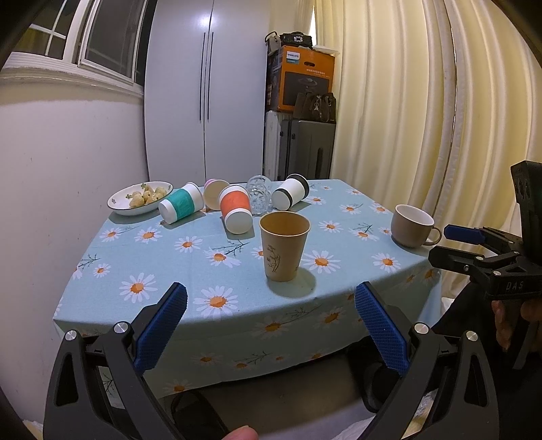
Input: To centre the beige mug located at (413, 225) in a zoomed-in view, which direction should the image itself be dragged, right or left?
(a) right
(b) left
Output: b
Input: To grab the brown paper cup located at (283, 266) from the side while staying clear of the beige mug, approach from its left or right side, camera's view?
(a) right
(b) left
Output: b
